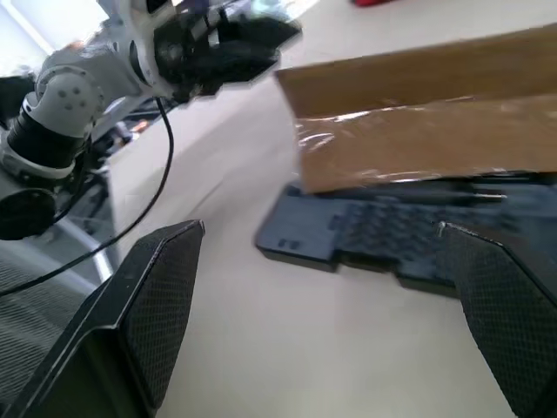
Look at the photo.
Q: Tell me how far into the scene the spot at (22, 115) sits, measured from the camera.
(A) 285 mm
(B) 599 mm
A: A
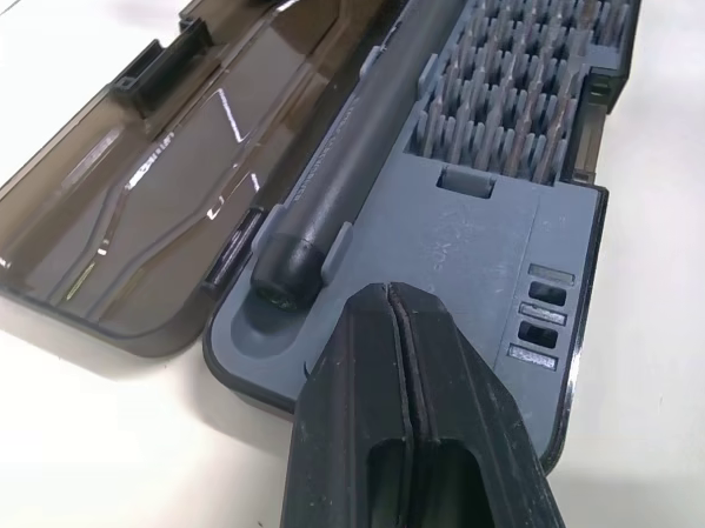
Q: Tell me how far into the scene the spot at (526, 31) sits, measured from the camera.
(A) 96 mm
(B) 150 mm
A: B
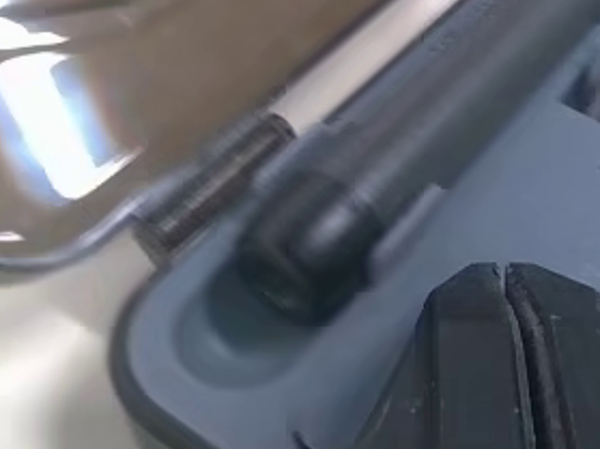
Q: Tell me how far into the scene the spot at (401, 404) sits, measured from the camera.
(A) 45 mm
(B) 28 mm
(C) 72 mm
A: C
